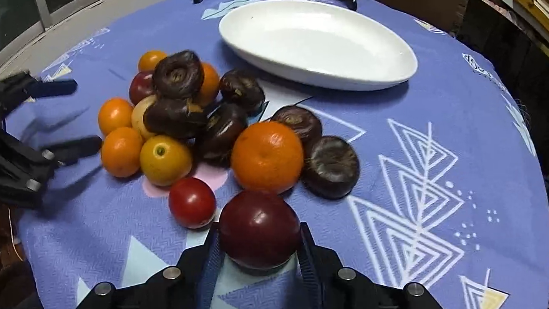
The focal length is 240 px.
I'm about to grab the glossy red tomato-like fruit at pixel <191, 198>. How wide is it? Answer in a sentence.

I'd say 27 millimetres.

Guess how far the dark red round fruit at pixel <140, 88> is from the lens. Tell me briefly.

Roughly 183 millimetres from the viewpoint.

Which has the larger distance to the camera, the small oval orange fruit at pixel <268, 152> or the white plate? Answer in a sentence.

The white plate is further.

